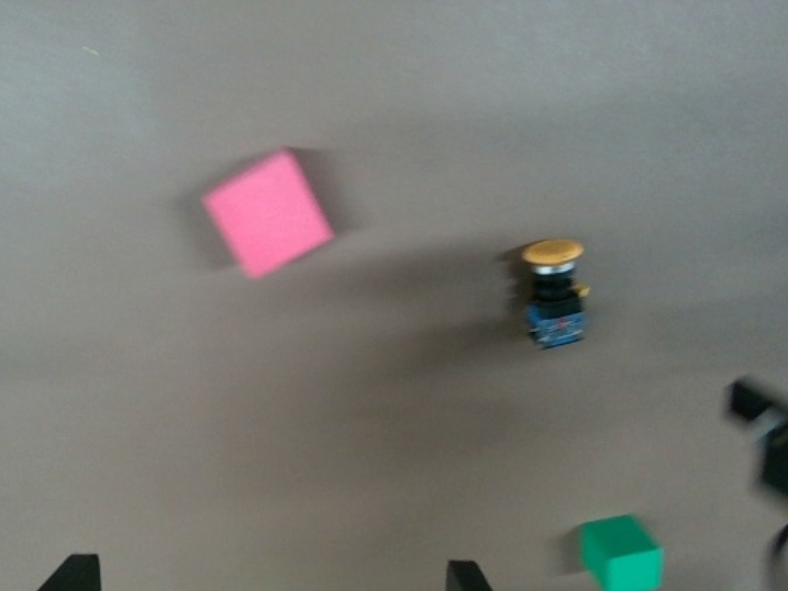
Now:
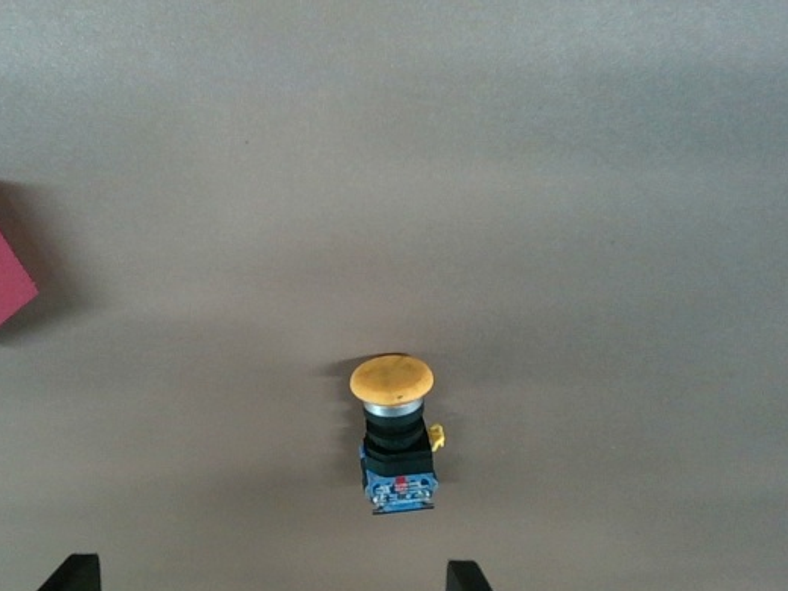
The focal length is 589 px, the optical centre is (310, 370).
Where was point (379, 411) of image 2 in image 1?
[546, 270]
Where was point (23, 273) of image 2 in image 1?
[316, 207]
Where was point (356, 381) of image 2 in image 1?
[530, 252]
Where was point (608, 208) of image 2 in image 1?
[674, 126]
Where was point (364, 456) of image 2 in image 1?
[533, 309]
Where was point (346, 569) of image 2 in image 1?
[512, 409]
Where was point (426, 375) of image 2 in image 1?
[576, 245]
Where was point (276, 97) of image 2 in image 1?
[477, 79]
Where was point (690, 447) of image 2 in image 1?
[738, 285]
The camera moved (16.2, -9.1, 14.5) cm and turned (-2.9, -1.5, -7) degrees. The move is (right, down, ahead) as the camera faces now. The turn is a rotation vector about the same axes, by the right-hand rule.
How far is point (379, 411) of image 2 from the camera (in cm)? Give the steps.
Match in image 1: (546, 270)
Lens distortion: small
With the camera's turn undone = (546, 270) rotated by (2.9, 1.5, 7) degrees = (579, 269)
Parallax in x = 579 - 379 = 200 px
Pixels from centre = 579 - 310 = 269 px
Depth = (focal length * move right - pixels from centre * move ahead) / parallax = (589 * 16.2 - 269 * 14.5) / 200 = (9541.8 - 3900.5) / 200 = 5641.3 / 200 = 28.2 cm
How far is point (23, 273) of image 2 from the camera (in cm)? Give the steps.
Match in image 1: (316, 207)
Lens distortion: small
With the camera's turn undone = (316, 207) rotated by (2.9, 1.5, 7) degrees = (354, 177)
Parallax in x = 354 - 23 = 331 px
Pixels from centre = 354 - 310 = 44 px
Depth = (focal length * move right - pixels from centre * move ahead) / parallax = (589 * 16.2 - 44 * 14.5) / 331 = (9541.8 - 638) / 331 = 8903.8 / 331 = 26.9 cm
